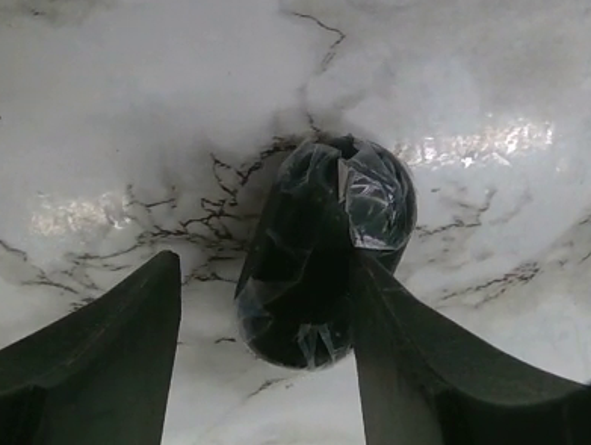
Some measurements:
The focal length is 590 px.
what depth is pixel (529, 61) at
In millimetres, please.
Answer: 161 mm
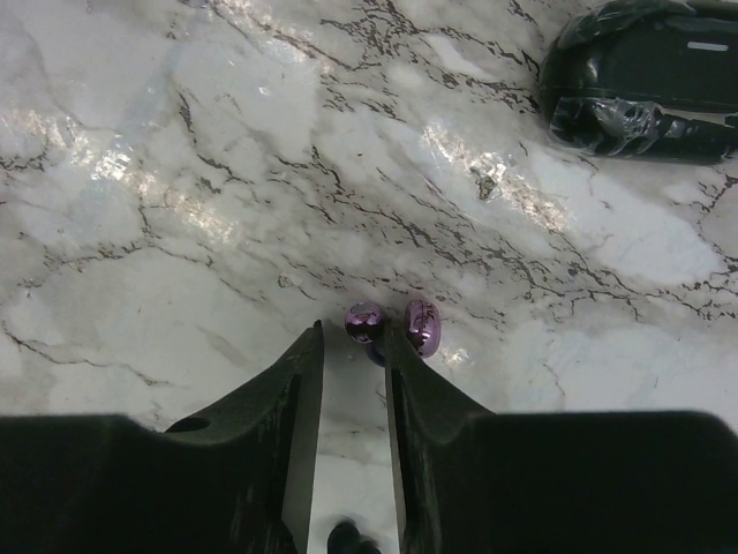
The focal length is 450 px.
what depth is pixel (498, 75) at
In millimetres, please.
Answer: 130 mm
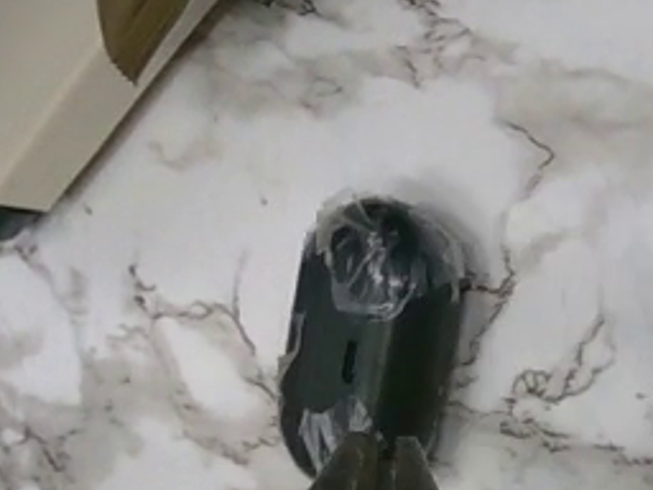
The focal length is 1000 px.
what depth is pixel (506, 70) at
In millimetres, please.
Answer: 213 mm
